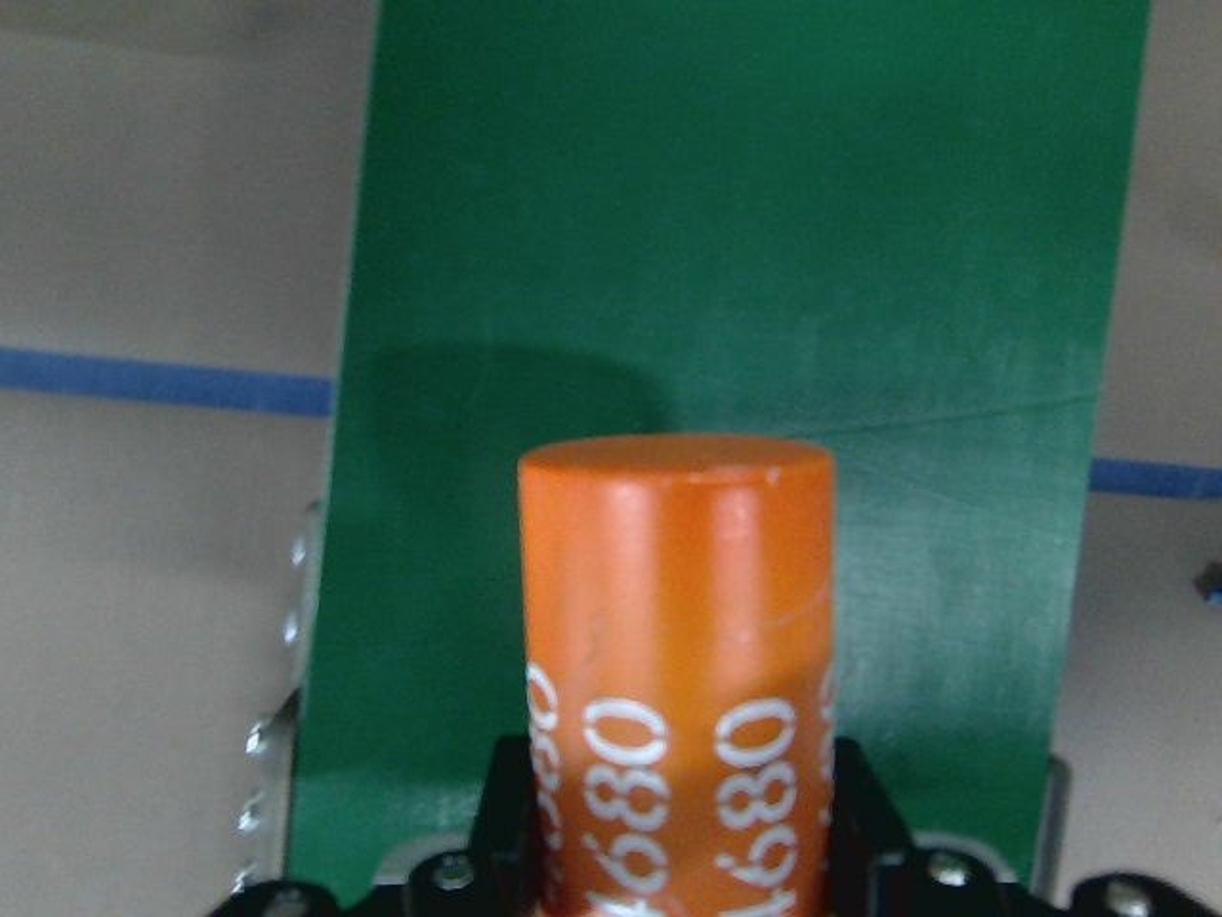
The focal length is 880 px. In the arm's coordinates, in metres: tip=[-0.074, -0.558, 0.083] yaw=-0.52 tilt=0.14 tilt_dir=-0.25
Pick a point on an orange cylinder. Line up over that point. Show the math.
Orange cylinder: pixel (676, 553)
Going straight down, the gripper lands at: (684, 779)
Error right in the picture ≈ -0.009 m
Error up in the picture ≈ 0.049 m
Picture right, in the arm's axes = (cos(yaw), sin(yaw)) = (cos(-0.52), sin(-0.52)) = (0.868, -0.497)
Picture up, in the arm's axes = (-sin(yaw), cos(yaw)) = (0.497, 0.868)
Move = error right × picture right + error up × picture up = -0.009 × (0.868, -0.497) + 0.049 × (0.497, 0.868) = (0.017, 0.047) m
Goal = tip + move = (-0.074, -0.558) + (0.017, 0.047) = (-0.057, -0.511) m
Length of the move = √(0.017² + 0.047²) = 0.050 m
Lined up before moving (within 0.02 m)? 0.050 ≥ 0.02, so no
